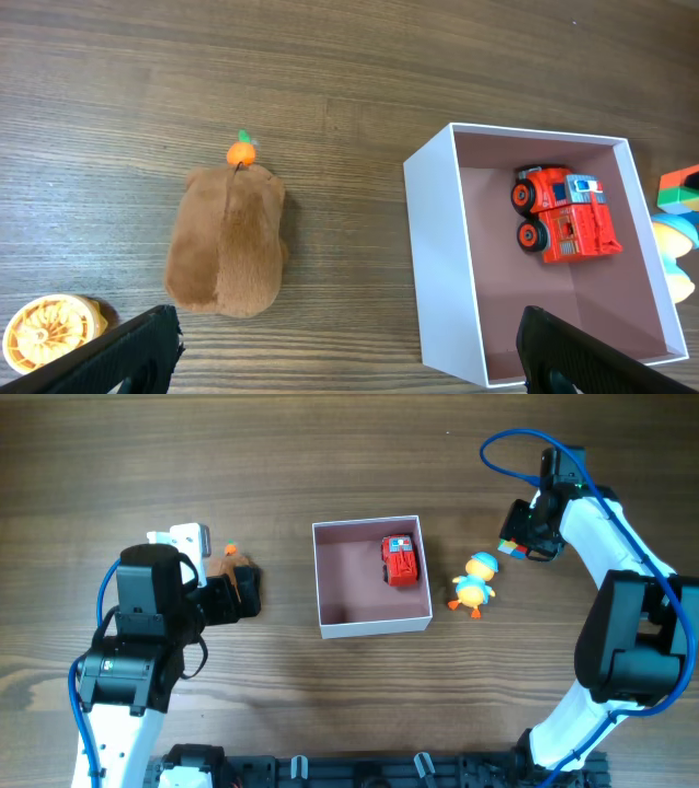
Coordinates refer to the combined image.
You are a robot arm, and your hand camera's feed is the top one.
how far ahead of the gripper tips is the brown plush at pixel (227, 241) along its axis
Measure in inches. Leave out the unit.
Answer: 4.3
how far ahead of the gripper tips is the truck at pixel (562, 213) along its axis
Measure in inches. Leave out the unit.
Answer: 8.6
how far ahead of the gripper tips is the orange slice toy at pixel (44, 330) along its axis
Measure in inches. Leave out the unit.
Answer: 3.8
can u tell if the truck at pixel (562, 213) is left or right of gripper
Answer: right
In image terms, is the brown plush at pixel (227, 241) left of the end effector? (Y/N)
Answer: Y.
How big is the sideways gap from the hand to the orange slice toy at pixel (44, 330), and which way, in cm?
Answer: left: 19.8
